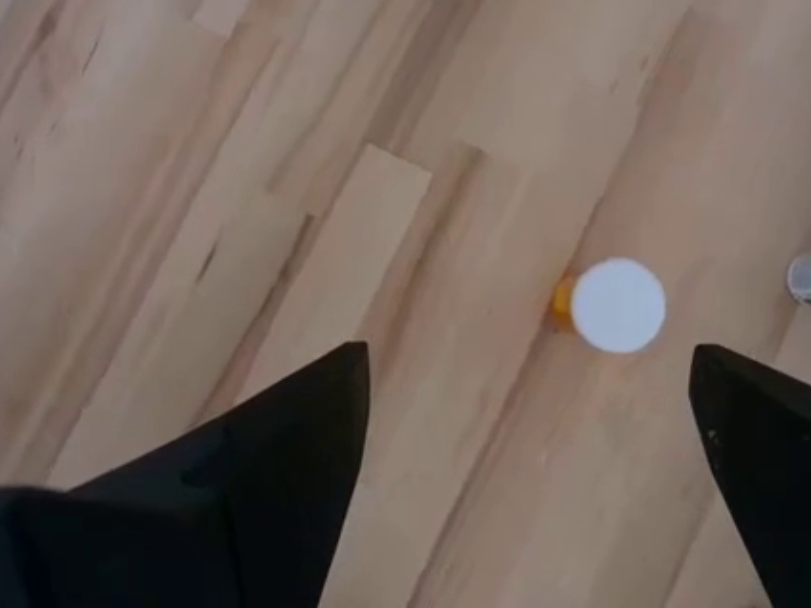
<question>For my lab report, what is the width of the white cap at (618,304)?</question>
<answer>4.6 centimeters</answer>
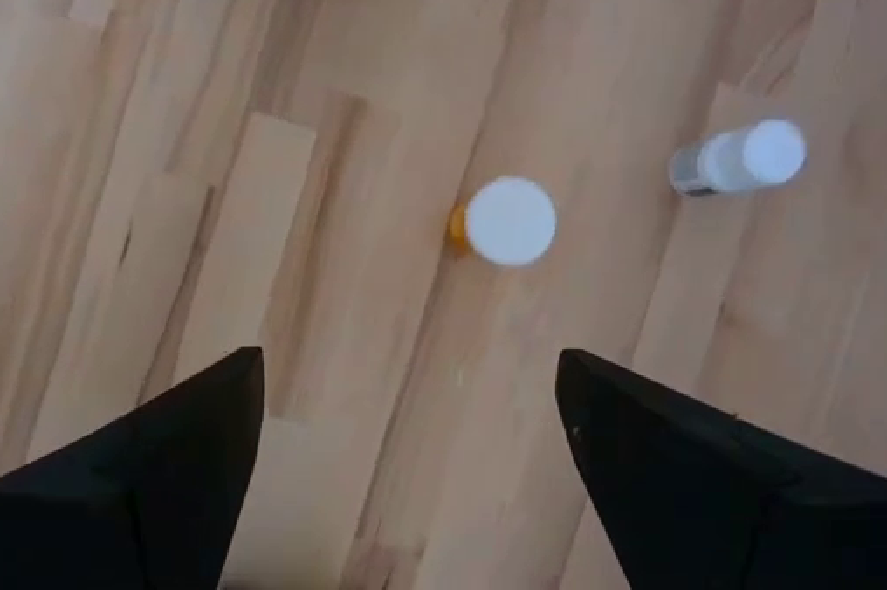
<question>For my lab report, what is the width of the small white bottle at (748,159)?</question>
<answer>3.4 centimeters</answer>
